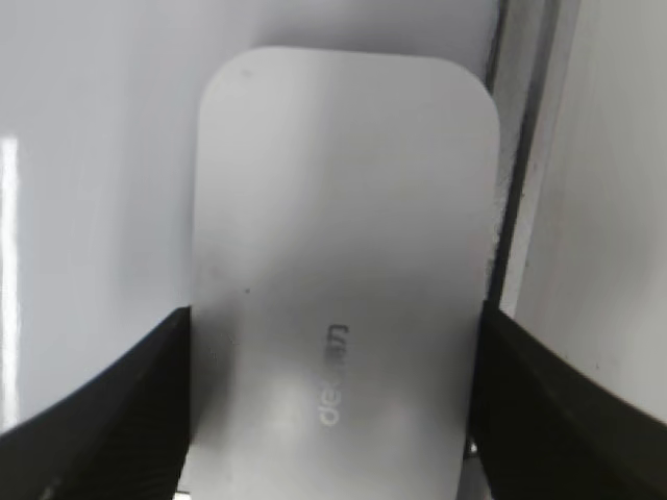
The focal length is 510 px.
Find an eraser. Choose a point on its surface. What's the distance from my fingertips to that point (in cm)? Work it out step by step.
Where the fingertips would meet: pixel (330, 338), depth: about 12.1 cm
Eraser: pixel (344, 208), depth: about 10.3 cm
Ahead = object depth - fingertip depth = 10.3 - 12.1 = -1.8 cm
Right of the fingertips: about 0.3 cm
Down from the fingertips: about -3.0 cm
Straight-line distance = sqrt(ahead^2 + right^2 + down^2) = sqrt((-1.8)^2 + 0.3^2 + (-3.0)^2) = 3.5 cm
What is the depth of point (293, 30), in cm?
14.1
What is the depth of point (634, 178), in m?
0.148
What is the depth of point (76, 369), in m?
0.161
